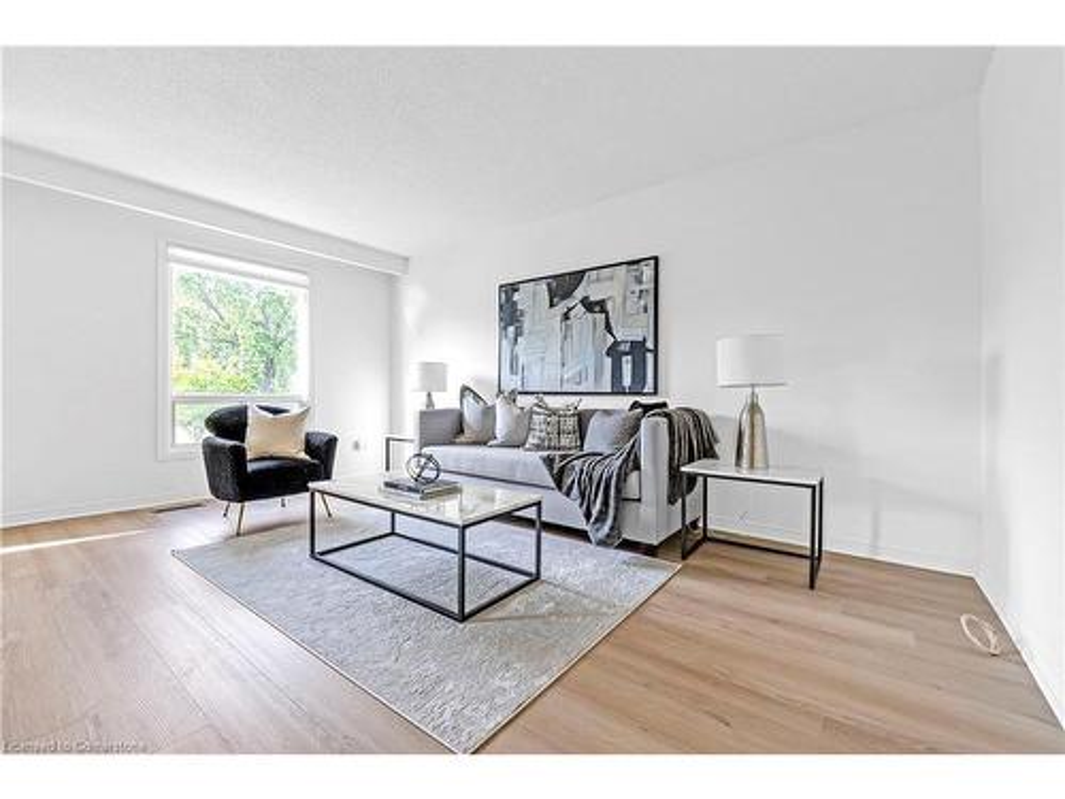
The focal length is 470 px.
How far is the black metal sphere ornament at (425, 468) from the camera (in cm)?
247.0
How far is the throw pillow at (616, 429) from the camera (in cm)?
302.1
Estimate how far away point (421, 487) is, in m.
2.28
